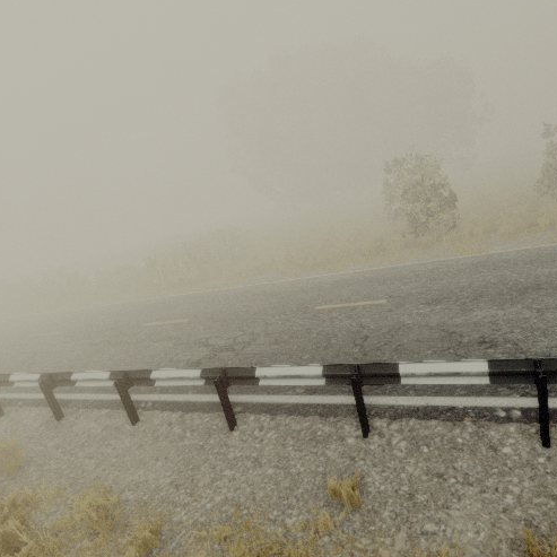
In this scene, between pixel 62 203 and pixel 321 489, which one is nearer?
pixel 321 489

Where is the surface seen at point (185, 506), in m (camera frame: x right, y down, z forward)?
(-1.07, 2.68, 4.19)

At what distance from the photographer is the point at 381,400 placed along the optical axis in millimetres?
4874

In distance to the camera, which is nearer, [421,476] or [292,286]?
[421,476]

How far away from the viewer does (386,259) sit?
42.0ft

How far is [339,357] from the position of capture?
626 centimetres

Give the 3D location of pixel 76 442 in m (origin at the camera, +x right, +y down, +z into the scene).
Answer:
(-3.43, 2.81, 6.28)

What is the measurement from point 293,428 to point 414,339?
2.66 metres

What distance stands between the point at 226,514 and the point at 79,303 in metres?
19.2

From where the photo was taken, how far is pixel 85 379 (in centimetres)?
683

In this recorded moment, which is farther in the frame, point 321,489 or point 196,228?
point 196,228

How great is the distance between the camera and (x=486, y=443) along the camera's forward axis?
3.83m

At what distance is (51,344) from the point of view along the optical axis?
12.2 metres

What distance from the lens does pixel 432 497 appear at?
3407 mm

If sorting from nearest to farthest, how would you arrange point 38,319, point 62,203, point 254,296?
point 254,296, point 38,319, point 62,203

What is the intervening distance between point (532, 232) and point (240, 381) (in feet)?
38.2

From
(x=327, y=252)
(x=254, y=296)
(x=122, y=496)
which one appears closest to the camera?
(x=122, y=496)

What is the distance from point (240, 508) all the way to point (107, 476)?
232cm

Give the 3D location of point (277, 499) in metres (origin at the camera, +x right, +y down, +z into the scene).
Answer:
(0.00, 2.46, 3.91)

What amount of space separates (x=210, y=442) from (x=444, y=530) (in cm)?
331
